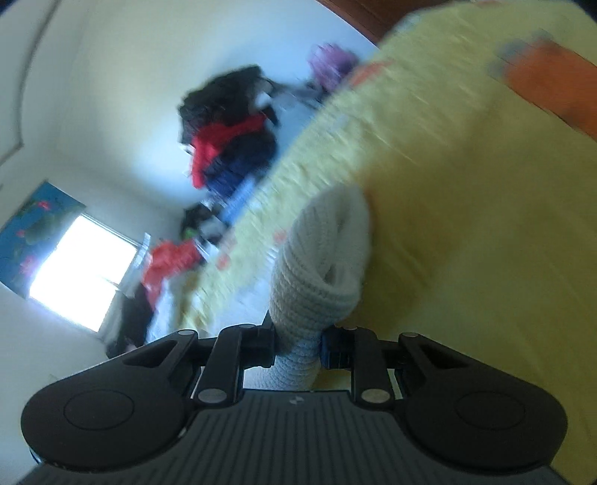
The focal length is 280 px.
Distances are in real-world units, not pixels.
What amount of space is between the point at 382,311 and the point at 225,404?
17.2 centimetres

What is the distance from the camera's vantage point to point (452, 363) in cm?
6.9

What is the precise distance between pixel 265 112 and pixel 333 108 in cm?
136.1

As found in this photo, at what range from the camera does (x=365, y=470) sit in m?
0.036

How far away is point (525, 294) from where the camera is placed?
0.363 ft

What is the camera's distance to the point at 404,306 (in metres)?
0.188

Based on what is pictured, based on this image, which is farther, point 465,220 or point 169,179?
point 169,179

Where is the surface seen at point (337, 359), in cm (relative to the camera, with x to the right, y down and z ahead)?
(1.6, 4.1, 9.8)

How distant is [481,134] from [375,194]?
13.0 centimetres

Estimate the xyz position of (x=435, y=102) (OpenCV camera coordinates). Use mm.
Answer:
(157, -165, 248)

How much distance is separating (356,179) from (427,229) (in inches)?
5.89

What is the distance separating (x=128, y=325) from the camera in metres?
1.093

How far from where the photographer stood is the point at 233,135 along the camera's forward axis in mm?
1634

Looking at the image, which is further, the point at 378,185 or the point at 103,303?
the point at 103,303

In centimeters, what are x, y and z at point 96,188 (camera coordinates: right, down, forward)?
(-219.4, -67.3, 242.0)

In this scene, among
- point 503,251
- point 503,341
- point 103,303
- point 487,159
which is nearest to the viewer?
point 503,341

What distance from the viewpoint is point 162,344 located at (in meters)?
0.079

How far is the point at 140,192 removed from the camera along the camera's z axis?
2.704 m

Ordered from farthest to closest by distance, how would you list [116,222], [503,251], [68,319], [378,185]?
[116,222] → [68,319] → [378,185] → [503,251]

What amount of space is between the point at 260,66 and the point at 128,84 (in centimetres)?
124.7

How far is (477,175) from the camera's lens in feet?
0.561

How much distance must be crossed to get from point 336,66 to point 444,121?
1.777 meters

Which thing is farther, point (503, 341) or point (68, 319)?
point (68, 319)
